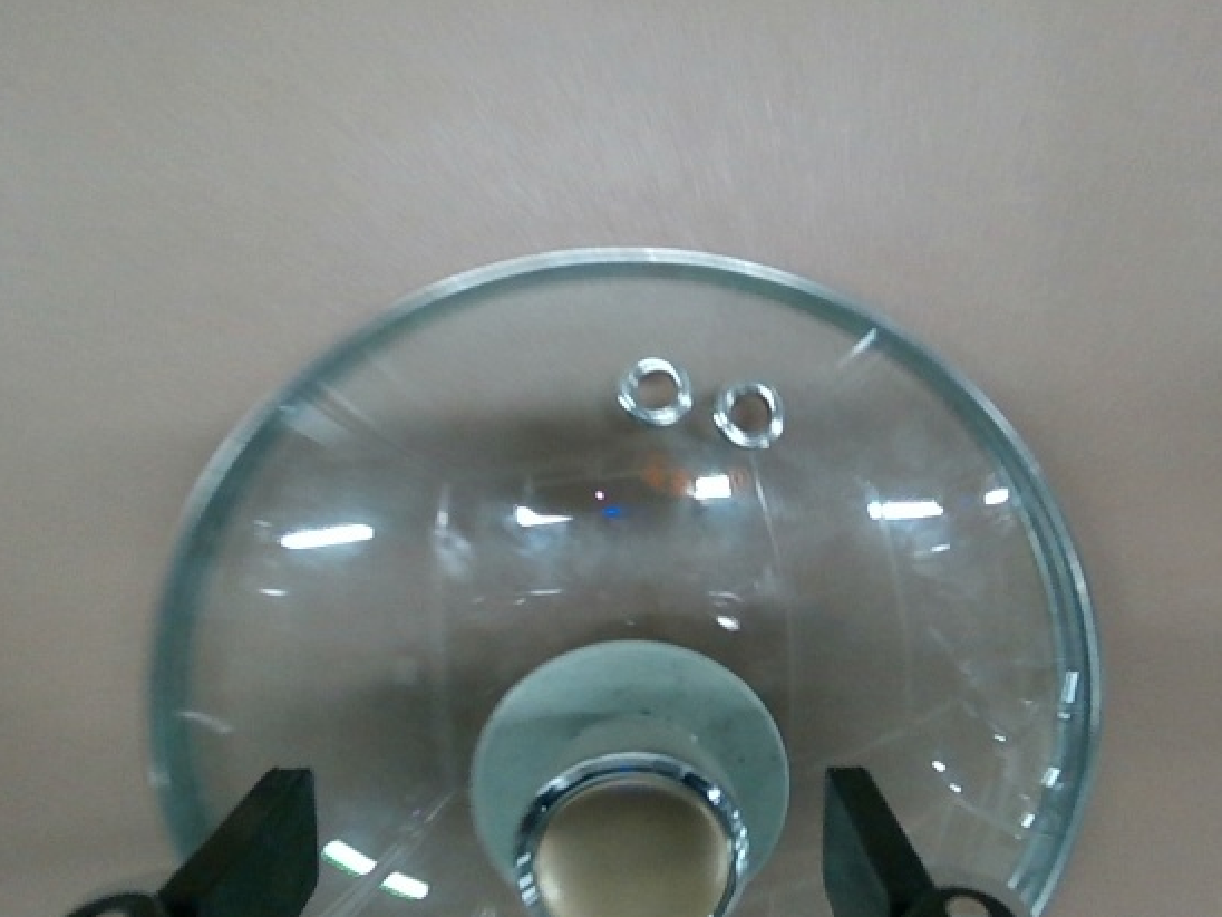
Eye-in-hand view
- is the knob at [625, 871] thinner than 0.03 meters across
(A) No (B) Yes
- (A) No
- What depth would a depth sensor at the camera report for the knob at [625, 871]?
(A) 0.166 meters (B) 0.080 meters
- (A) 0.166 meters
